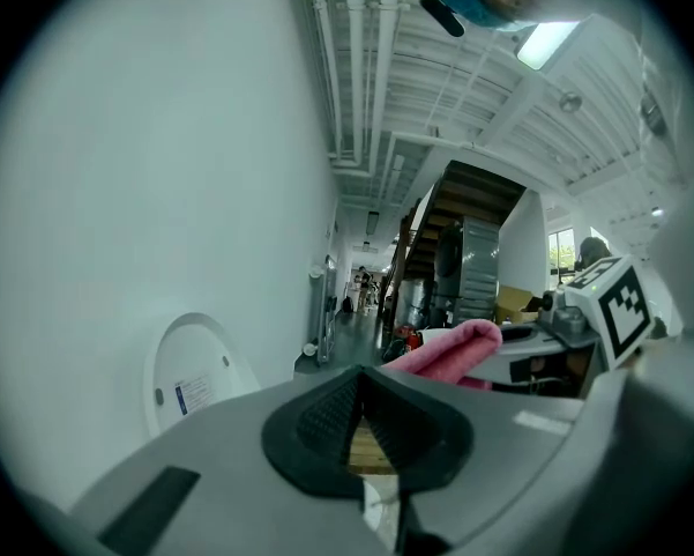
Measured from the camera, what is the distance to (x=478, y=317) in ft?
4.831

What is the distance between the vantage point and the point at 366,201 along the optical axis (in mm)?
2975

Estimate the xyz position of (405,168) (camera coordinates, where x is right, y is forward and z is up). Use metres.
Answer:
(0.802, 2.118, 1.533)

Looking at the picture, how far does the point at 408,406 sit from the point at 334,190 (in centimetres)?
256.5

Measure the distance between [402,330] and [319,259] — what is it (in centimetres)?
133.2

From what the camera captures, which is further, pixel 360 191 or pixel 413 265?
pixel 413 265

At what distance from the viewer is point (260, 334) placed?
2.843ft

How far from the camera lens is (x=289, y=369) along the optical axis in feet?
4.477

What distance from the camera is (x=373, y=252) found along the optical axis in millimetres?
3825

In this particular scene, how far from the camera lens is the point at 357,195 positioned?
2.869 metres

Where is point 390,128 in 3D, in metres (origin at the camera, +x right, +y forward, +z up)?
(0.440, 1.471, 1.569)

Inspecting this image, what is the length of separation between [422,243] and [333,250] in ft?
4.898

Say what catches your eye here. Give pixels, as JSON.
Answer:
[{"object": "cloth", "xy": [453, 347]}, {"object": "lid", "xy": [196, 379]}]

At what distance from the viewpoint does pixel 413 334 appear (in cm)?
171.2

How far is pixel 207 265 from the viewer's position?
0.471 metres

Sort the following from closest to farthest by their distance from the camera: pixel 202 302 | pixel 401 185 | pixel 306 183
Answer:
pixel 202 302 → pixel 306 183 → pixel 401 185

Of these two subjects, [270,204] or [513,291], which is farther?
[513,291]

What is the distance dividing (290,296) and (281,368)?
550 millimetres
